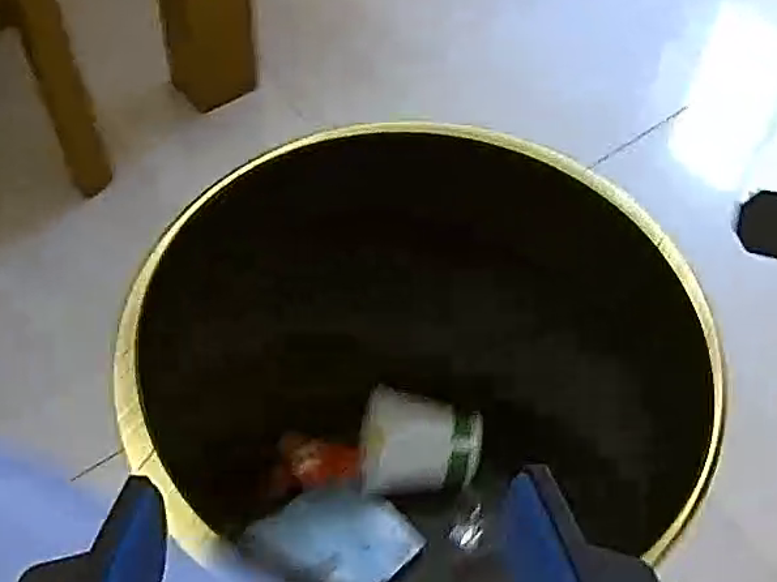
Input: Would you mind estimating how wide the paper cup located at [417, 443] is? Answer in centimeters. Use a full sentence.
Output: In reality, the paper cup located at [417, 443] is 8cm wide.
